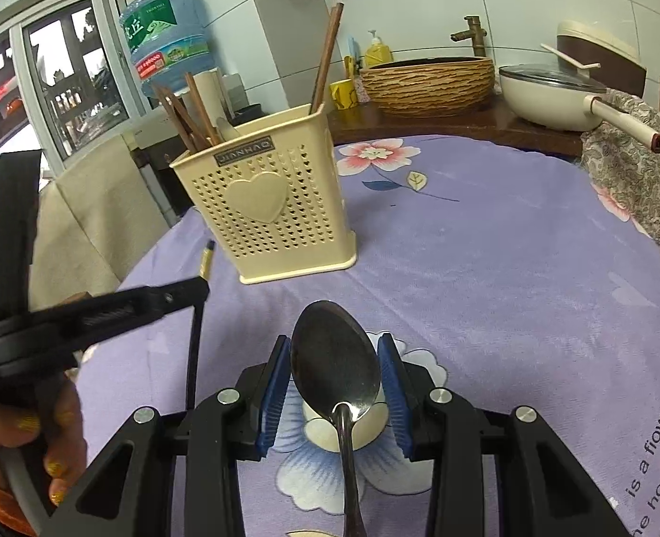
Given pixel column 411, row 248 and pixel column 166, row 255, the farther one from the lens is pixel column 166, row 255.
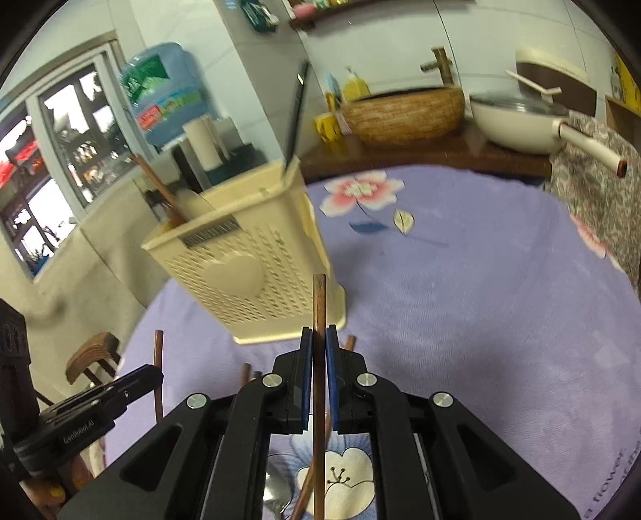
Given pixel column 310, row 279 and pixel column 114, row 227, the farther one from the lens is pixel column 114, row 227.
